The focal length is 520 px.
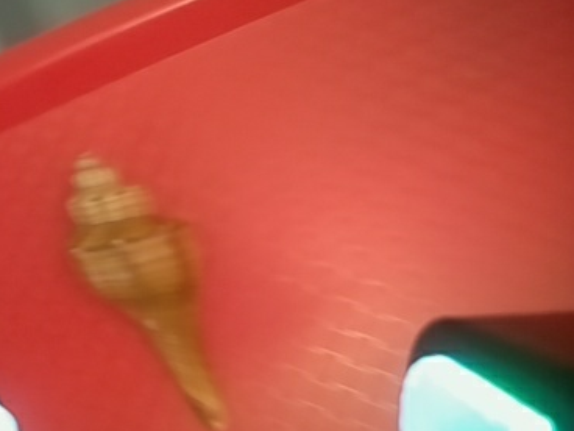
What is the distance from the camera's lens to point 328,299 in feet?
0.513

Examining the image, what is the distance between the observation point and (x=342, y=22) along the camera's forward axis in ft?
0.565

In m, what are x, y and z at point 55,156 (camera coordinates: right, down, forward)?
(-0.071, -0.018, 0.152)

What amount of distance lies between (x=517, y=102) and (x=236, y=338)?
0.387ft

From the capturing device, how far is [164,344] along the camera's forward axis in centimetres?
13.5

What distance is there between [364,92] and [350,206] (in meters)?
0.038

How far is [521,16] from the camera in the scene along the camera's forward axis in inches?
7.15

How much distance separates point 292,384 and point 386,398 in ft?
0.091

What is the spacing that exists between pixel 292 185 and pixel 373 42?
0.181 ft

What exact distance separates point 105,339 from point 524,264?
13.0cm

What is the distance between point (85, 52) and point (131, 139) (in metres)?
0.030

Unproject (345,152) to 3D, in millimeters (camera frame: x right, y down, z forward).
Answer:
(18, -20, 165)

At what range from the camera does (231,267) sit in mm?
154

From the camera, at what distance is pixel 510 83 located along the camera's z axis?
0.177 m

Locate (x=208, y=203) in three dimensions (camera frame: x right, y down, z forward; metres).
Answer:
(-0.024, -0.004, 0.156)

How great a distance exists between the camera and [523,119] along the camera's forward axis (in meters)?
0.175

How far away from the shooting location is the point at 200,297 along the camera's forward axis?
15.1cm

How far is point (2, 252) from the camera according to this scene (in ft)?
0.475
